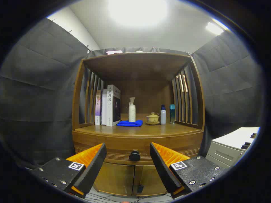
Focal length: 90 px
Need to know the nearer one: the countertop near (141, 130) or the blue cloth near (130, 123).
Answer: The countertop
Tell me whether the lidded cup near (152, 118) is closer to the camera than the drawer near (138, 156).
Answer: No
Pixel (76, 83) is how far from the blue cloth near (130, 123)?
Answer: About 36.6 cm
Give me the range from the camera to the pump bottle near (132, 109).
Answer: About 56.1 cm
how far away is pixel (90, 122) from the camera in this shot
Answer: About 45.9 cm
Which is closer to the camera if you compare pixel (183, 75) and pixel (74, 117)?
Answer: Pixel (74, 117)
